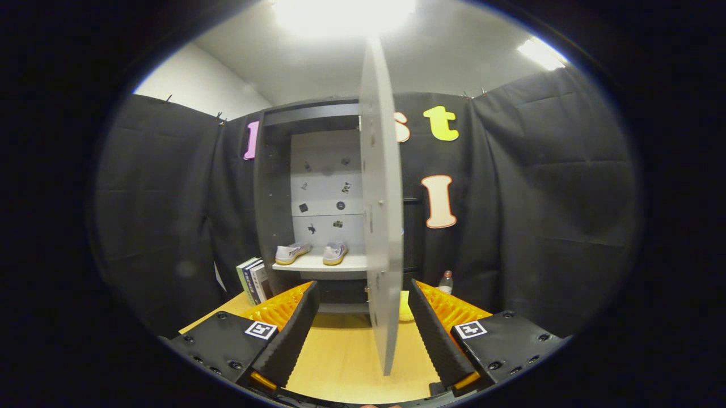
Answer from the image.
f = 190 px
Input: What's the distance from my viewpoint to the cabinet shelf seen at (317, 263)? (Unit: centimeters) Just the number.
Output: 59.3
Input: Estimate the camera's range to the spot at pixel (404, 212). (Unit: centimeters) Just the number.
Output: 92.3
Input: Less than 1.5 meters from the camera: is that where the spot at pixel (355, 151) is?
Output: yes
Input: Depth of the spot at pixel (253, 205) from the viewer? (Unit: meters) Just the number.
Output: 0.940
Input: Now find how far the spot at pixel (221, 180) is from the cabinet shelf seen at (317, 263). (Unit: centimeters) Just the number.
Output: 96.8
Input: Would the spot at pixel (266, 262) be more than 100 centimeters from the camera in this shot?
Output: no
